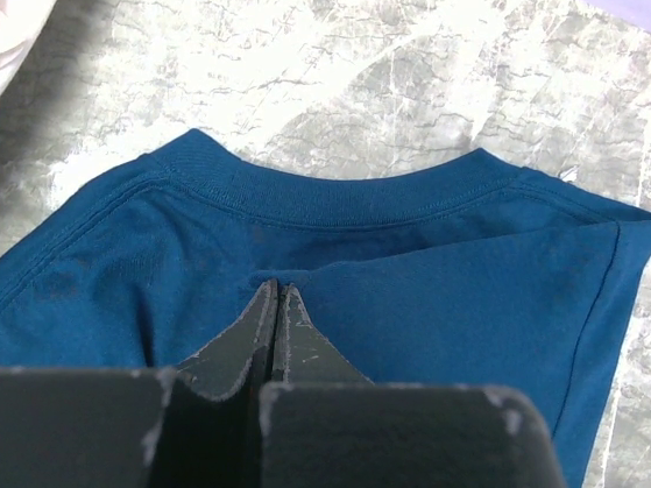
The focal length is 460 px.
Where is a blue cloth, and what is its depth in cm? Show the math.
Position in the image: (471, 270)
Edges: (41, 225), (620, 343)
Apparent span = √((620 − 41)² + (343 − 225)²) = 591 px
True span ≈ 27.5 cm
Distance = focal length × true span ÷ apparent span = 460 × 27.5 ÷ 591 = 21.4 cm
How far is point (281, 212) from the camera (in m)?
0.213
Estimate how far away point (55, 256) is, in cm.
20.2
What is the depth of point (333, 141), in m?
0.222
